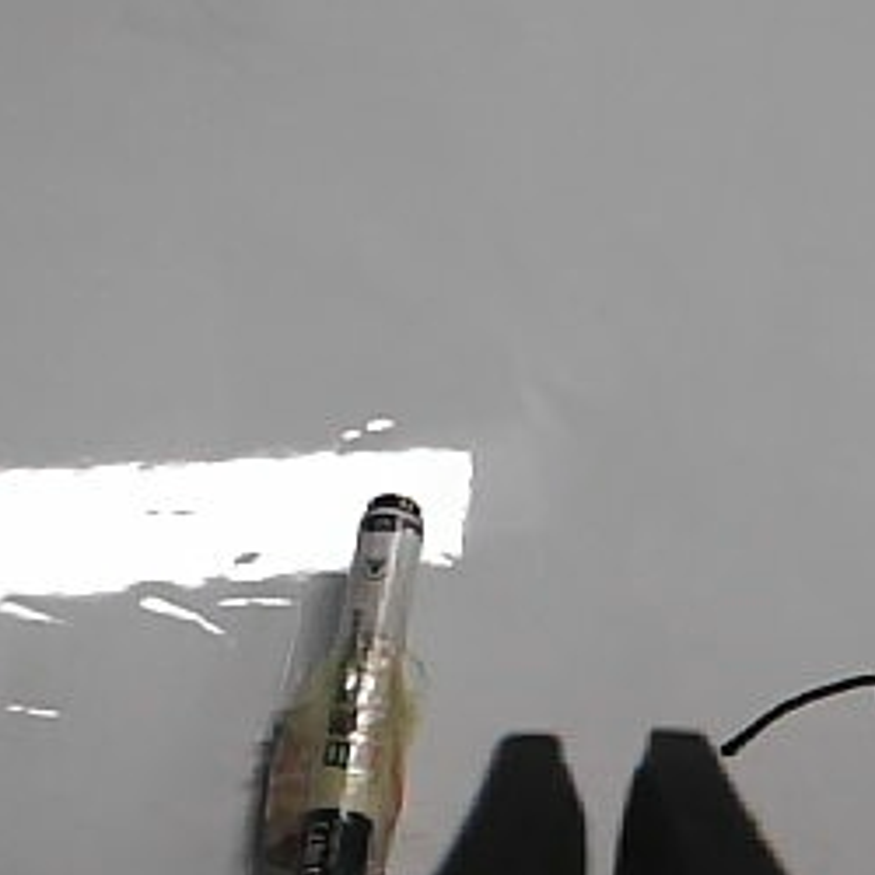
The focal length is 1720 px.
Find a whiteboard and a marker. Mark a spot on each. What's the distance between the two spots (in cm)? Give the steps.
Whiteboard: at (134, 85), depth ~ 46.4 cm
Marker: at (351, 796), depth ~ 35.5 cm
Difference across the image ~ 18.0 cm
Depth difference = 46.4 - 35.5 = 10.9 cm
Distance = sqrt(difference across the image**2 + depth difference**2) = sqrt(18.0**2 + 10.9**2) = 21.0 cm
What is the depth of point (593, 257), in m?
0.514
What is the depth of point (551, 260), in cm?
50.6
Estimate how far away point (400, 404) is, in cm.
45.0
